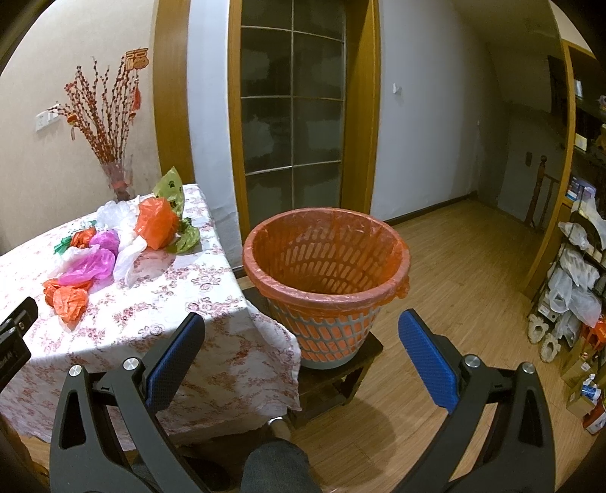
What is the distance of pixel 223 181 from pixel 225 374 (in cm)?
101.2

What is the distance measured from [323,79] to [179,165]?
1.173 m

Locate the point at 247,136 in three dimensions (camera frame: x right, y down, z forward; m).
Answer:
(-0.346, -0.688, 1.328)

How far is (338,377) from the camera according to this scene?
0.472 m

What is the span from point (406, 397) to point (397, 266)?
77.9 centimetres

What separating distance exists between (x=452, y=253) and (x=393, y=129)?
3.682 feet

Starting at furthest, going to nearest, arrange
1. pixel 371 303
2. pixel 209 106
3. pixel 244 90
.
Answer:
pixel 244 90 > pixel 209 106 > pixel 371 303

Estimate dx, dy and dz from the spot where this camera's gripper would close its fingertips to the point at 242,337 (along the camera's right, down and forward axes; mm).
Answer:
(-77, 78, 144)

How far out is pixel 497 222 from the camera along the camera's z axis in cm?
231.8

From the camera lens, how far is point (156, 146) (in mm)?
841

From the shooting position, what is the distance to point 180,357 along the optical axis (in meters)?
0.083

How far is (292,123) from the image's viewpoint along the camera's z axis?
144.1cm

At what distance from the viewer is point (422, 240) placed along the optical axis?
6.104ft

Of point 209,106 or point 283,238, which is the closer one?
point 283,238

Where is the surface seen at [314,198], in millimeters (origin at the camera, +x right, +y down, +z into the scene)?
(94, -382, 1841)

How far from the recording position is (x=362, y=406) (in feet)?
2.490

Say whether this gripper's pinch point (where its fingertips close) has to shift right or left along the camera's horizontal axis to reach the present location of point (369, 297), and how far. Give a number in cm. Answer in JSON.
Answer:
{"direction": "right", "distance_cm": 8.4}

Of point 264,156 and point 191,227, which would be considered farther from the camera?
point 264,156

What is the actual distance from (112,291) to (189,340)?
0.910 feet

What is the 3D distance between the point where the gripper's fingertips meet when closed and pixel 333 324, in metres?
0.222

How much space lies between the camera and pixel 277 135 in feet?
4.680

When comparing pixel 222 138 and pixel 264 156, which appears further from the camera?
pixel 264 156

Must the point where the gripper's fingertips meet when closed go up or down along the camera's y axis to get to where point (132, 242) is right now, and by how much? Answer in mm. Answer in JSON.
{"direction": "up", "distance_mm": 42}

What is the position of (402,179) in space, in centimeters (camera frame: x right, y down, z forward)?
(87.9, -58.6, 187.6)

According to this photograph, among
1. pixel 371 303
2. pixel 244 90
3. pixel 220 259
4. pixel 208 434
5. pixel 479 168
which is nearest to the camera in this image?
pixel 371 303

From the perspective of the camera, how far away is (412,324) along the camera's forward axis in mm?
96

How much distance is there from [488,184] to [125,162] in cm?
454.9
